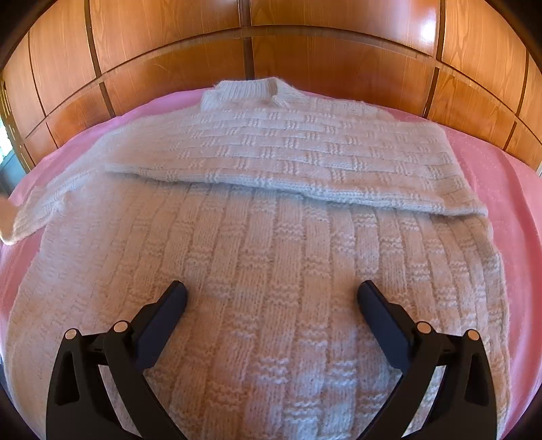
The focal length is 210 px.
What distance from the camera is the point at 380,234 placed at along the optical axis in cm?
11.6

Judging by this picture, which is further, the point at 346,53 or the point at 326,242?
the point at 346,53

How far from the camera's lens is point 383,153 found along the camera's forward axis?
15.2 centimetres

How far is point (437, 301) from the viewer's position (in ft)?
0.287

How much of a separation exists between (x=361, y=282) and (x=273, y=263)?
5.0cm

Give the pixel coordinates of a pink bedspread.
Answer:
(508, 189)

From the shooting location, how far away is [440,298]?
0.088 m

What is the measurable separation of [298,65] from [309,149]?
0.282 meters

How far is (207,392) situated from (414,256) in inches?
5.39

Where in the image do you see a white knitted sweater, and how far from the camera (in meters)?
(264, 244), 0.118 meters

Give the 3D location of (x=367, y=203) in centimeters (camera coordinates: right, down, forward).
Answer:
(6.5, -1.6, 13.0)

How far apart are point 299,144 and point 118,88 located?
50.2cm

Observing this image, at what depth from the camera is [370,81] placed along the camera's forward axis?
30.6 cm

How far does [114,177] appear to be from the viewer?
17.6cm

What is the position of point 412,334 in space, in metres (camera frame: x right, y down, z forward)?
(0.056, 0.043, 0.061)

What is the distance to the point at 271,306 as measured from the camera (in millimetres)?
100

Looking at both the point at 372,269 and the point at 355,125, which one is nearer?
the point at 372,269

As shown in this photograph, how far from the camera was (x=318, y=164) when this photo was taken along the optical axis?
5.84 inches
